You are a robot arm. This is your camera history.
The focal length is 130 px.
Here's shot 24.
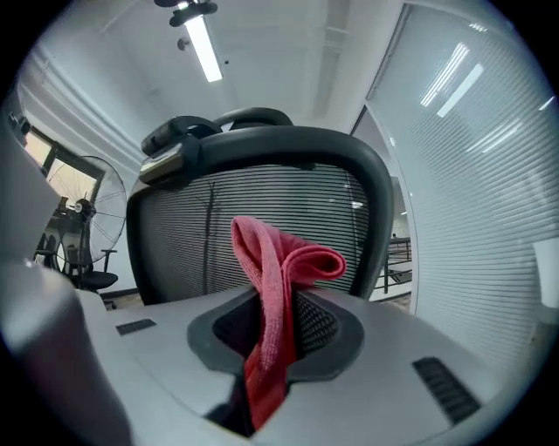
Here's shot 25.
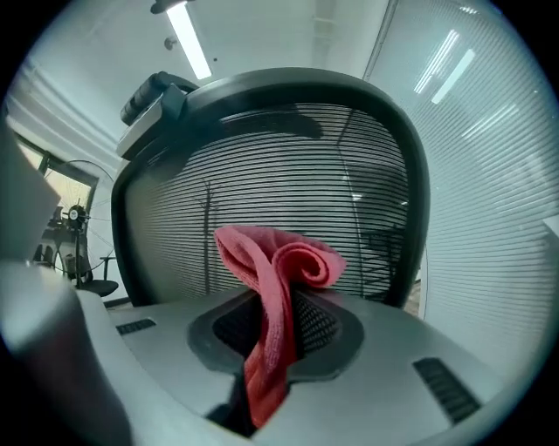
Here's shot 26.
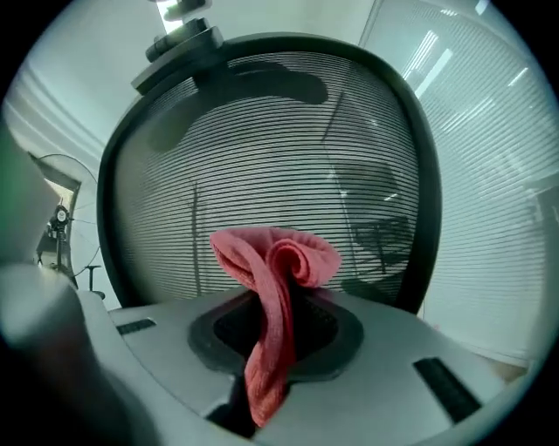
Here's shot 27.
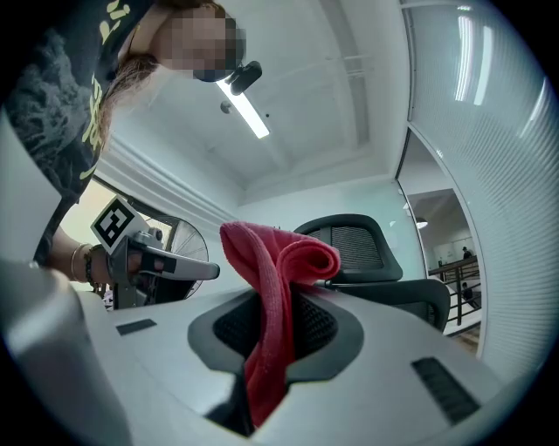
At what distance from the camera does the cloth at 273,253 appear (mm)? 102
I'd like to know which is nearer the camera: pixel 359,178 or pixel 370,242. pixel 370,242
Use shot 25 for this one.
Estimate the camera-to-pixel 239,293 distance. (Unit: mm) 88
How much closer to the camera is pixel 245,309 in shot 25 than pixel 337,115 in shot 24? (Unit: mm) 1602
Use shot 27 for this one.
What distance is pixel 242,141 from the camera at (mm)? 2361
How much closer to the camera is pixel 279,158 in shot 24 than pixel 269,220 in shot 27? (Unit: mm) 2309
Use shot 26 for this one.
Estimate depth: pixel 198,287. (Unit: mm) 1403
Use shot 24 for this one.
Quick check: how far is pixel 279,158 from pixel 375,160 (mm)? 103
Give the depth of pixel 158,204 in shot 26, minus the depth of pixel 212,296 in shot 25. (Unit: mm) 1507
